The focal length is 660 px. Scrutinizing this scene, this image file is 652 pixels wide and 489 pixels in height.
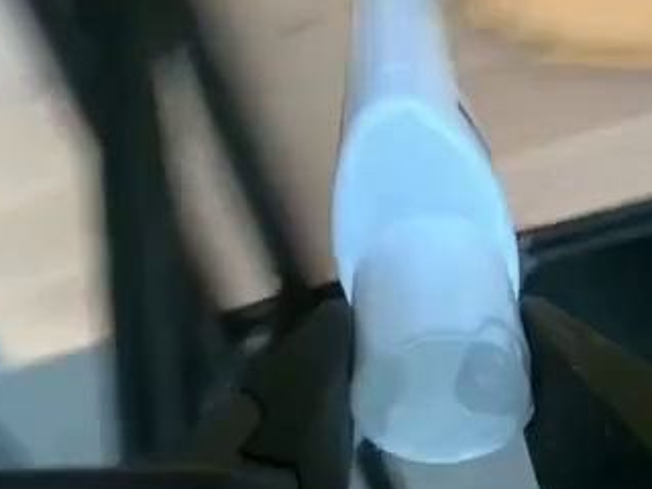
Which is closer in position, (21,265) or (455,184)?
(455,184)

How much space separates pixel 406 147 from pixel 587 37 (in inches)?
7.64

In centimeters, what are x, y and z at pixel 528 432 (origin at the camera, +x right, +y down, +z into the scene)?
(2.9, 2.7, 9.4)

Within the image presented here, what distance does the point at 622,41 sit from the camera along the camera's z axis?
0.28 meters

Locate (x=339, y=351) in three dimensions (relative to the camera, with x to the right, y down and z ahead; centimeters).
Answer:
(0.2, 1.4, 8.6)

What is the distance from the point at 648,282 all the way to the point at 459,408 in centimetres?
32.2

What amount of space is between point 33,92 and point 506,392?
30.8 cm

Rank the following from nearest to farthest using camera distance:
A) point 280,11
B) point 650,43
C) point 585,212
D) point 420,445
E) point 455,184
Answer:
point 420,445, point 455,184, point 650,43, point 280,11, point 585,212

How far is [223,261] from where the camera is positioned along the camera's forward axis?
1.239 ft

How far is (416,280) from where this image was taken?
0.10 meters

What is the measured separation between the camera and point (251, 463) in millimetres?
59

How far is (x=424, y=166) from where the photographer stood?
127 millimetres

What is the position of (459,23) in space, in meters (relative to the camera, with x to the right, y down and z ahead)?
(0.065, -0.107, 0.311)

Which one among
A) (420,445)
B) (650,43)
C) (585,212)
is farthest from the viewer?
(585,212)

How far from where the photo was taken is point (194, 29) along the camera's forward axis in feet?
1.02

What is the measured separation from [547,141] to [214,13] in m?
0.18

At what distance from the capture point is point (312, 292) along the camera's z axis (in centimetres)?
37.4

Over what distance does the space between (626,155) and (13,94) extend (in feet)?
1.04

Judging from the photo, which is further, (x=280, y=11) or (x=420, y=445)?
(x=280, y=11)

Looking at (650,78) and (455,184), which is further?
(650,78)

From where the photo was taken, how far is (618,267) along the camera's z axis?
367mm

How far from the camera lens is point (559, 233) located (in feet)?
1.21
